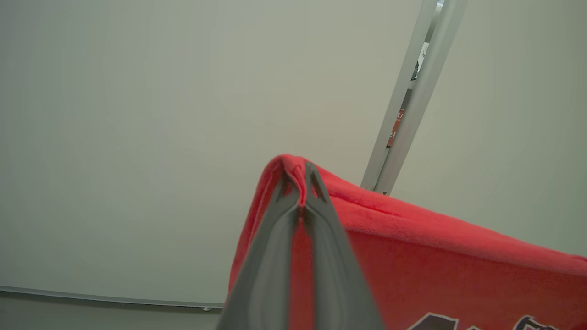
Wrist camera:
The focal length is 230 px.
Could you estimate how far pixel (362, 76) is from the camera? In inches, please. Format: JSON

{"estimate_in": 17.3}

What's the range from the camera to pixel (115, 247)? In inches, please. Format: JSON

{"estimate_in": 20.9}

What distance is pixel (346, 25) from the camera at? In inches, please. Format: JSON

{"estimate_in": 15.9}

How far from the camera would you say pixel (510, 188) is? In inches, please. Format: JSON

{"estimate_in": 21.9}

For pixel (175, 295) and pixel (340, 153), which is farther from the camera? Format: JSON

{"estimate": "pixel (175, 295)"}

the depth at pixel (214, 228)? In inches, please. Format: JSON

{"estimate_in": 21.0}

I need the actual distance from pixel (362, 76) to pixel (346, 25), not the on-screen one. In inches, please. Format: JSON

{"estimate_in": 3.8}

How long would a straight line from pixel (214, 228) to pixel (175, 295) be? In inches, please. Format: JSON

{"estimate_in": 10.1}

